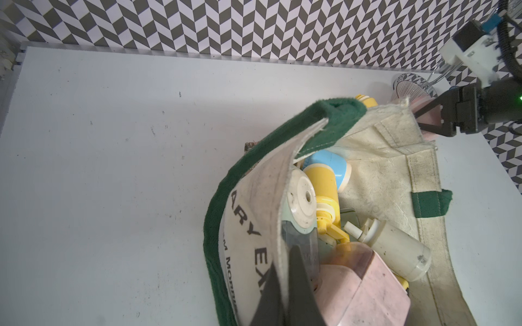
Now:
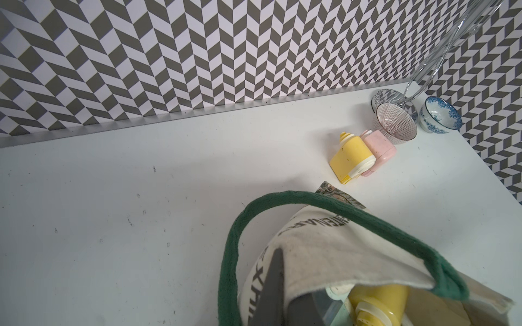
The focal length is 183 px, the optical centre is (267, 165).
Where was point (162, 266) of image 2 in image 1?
[175, 171]
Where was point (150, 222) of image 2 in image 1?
[170, 136]
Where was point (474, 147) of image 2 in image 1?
[494, 148]
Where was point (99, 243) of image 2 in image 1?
[125, 140]
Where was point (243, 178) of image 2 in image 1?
[257, 121]
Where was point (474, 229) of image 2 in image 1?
[476, 218]
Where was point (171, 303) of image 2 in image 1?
[180, 202]
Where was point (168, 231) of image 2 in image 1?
[185, 147]
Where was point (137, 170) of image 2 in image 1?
[164, 93]
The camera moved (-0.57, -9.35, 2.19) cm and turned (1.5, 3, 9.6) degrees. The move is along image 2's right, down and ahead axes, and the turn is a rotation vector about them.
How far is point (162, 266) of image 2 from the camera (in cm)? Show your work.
In image 1: (175, 171)
Lens distortion: small, but non-square pixels can throw off triangulation
Depth: about 26.3 cm
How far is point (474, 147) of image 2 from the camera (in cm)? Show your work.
In image 1: (494, 148)
Lens distortion: small
Corrected for the turn = (494, 148) rotated by (-1.5, -3, -9.6) degrees = (465, 119)
Disparity in y = 119 - 147 = -28 px
Pixels from centre = 119 - 165 = -46 px
Depth = (focal length * move down - pixels from centre * move ahead) / disparity = (183 * (-9.35) - (-46) * 2.19) / (-28) = (-1711.05 - (-100.74)) / (-28) = -1610.31 / (-28) = 57.5 cm
